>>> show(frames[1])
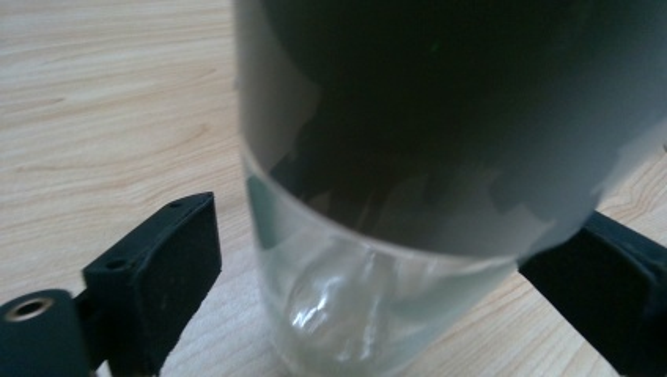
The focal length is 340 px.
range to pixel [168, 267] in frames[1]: 2.8 in
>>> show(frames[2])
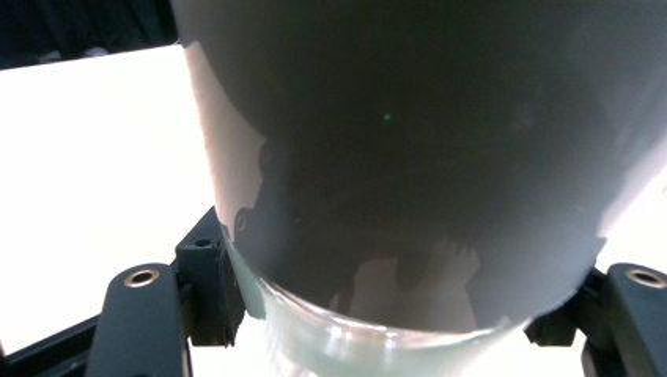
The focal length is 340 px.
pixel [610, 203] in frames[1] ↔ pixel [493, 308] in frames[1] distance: 4.9 in
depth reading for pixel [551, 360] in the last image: 5.8 in
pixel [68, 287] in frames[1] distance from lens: 5.7 in
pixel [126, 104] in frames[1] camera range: 8.6 in
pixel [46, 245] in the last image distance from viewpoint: 7.2 in
